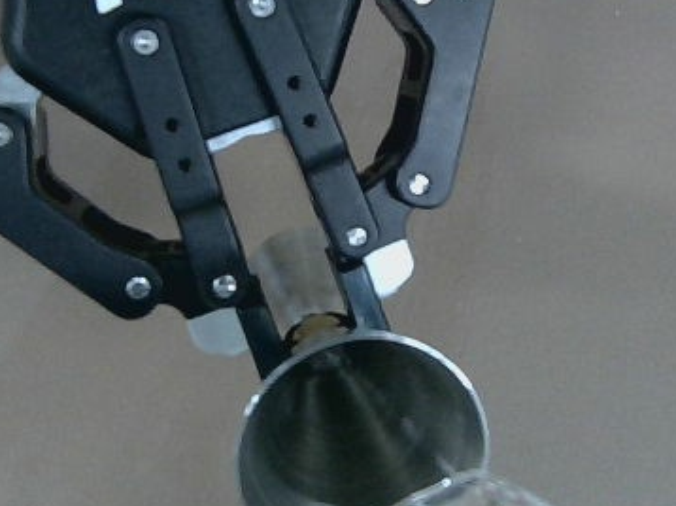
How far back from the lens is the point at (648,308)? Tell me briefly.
Estimated at 14.5 inches.

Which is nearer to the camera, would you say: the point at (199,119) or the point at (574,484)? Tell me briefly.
The point at (199,119) is nearer the lens.

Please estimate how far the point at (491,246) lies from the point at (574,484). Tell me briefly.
They're about 4.0 inches apart.

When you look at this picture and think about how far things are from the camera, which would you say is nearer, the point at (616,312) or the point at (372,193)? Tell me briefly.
The closer one is the point at (372,193).

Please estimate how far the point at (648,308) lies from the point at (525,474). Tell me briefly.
Somewhere around 3.4 inches.

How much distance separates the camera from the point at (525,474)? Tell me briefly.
Close to 14.2 inches.

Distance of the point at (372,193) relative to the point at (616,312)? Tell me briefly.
I get 8.3 inches.

